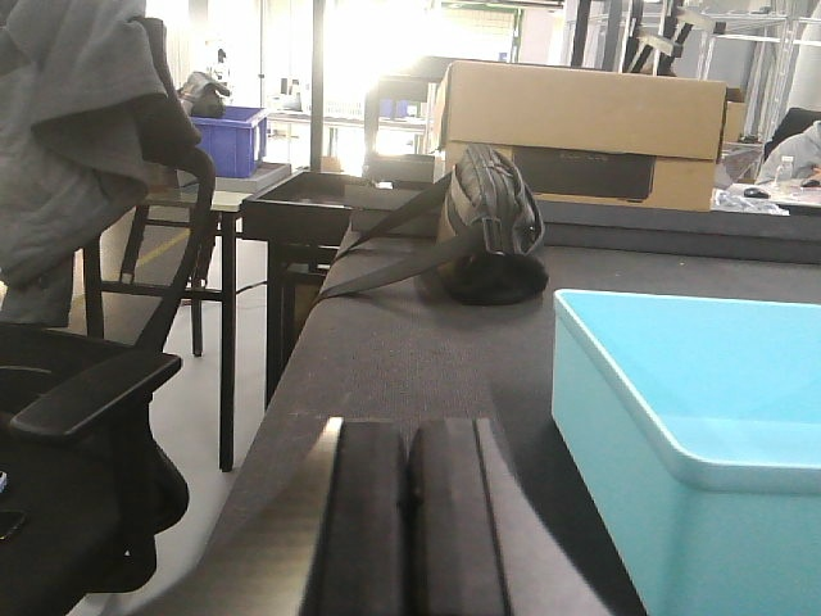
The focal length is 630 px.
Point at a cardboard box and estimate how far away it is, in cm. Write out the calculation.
Location: (629, 140)
Opposite edges: (435, 121), (718, 148)
Size in the image = sqrt((718 - 435)^2 + (148 - 121)^2) = 284 px
Actual size: about 47.8 cm
Depth = focal length * actual size / size in the image = 630 * 47.8 / 284 = 106.0 cm
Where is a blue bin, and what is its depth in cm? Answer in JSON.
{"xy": [688, 397], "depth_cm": 47.7}
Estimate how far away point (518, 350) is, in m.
0.604
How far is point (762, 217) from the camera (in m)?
1.060
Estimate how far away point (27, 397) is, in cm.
103.9
